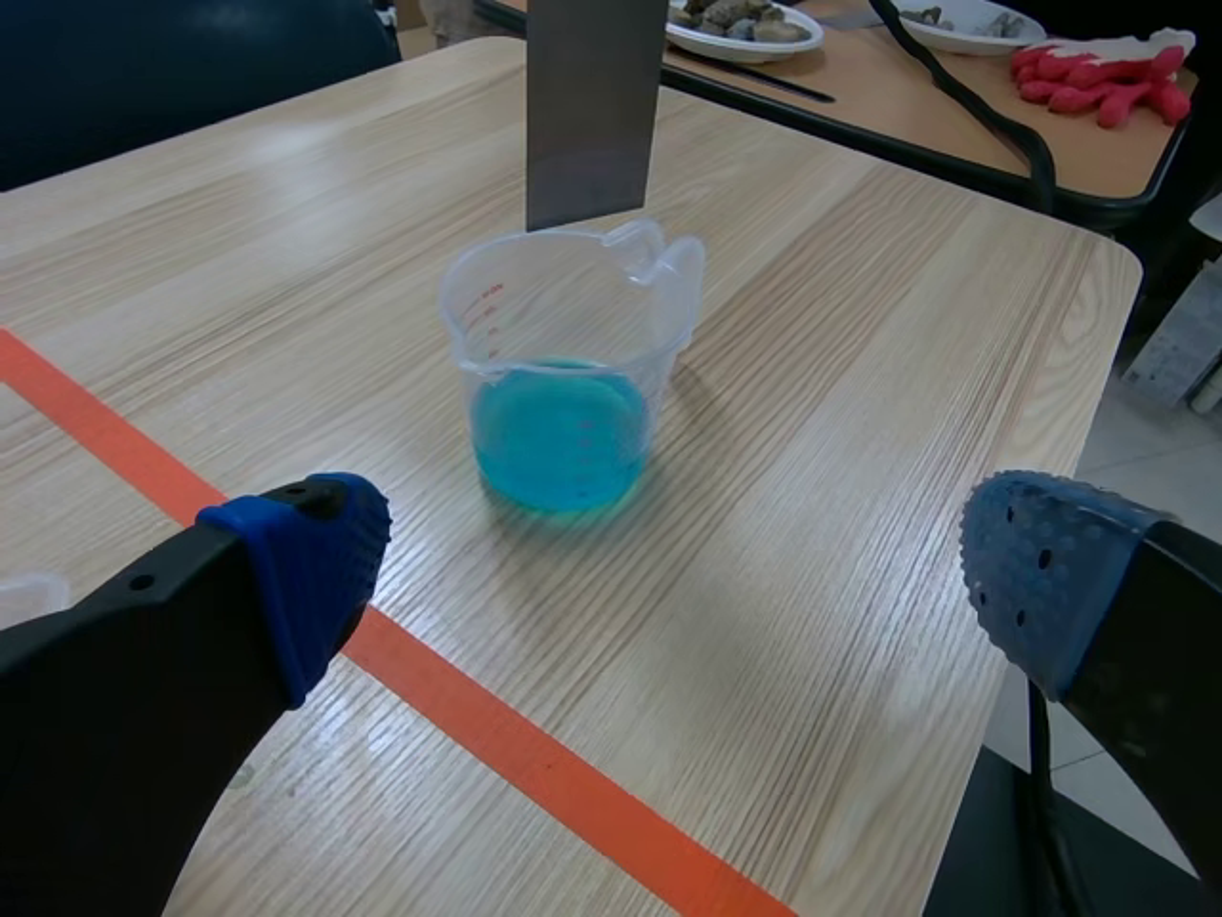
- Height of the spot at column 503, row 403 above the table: 2.4 in
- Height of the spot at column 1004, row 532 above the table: 6.6 in
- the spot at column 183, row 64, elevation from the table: 0.9 in
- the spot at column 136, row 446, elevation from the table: 0.0 in
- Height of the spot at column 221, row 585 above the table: 6.8 in
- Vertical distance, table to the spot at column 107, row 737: 6.9 in
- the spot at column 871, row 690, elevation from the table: 0.0 in
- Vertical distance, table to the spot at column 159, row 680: 6.8 in
